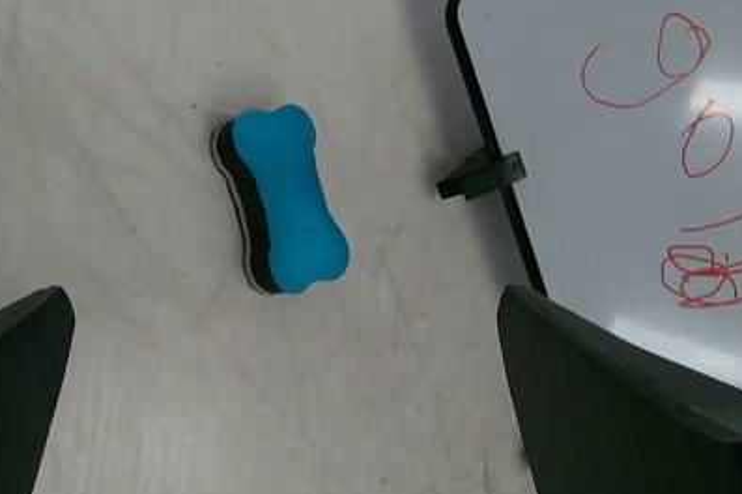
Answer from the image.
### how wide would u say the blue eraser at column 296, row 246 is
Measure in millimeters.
36 mm

